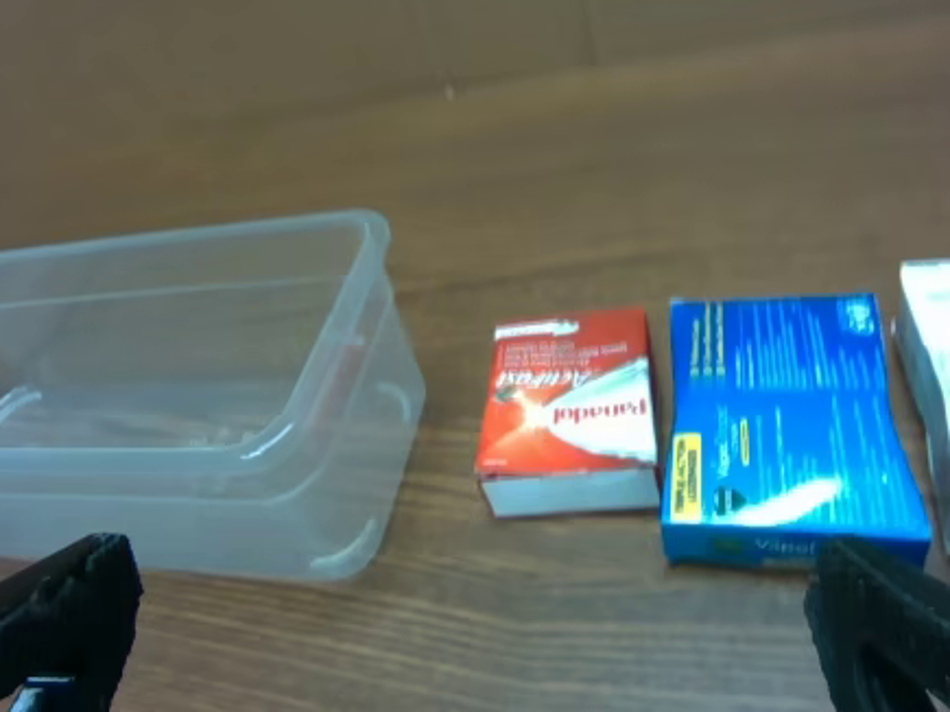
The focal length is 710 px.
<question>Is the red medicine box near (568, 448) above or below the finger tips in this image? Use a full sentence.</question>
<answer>In the image, the red medicine box near (568, 448) is above the finger tips.</answer>
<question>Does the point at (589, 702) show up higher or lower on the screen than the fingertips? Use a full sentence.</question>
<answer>The point at (589, 702) is lower in the shot.</answer>
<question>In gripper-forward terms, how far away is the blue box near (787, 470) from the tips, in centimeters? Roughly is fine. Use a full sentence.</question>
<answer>Looking down the gripper's axis, the fingertips are behind the blue box near (787, 470) by 13cm.</answer>
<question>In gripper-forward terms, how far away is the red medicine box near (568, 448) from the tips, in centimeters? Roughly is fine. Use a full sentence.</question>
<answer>Looking down the gripper's axis, the fingertips are behind the red medicine box near (568, 448) by 16cm.</answer>
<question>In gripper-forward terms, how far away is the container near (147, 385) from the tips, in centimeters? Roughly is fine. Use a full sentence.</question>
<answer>Looking down the gripper's axis, the fingertips are behind the container near (147, 385) by 30cm.</answer>
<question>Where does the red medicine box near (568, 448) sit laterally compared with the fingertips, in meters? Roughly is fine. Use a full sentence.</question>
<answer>In the left-right direction, the red medicine box near (568, 448) is displaced from the claw by 0.04m right.</answer>
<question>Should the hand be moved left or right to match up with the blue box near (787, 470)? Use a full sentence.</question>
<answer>The side of the gripper that the blue box near (787, 470) is on is the right.</answer>
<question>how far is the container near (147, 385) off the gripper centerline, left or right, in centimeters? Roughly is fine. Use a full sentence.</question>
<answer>To line the gripper up with the container near (147, 385), it needs to move 19cm left.</answer>
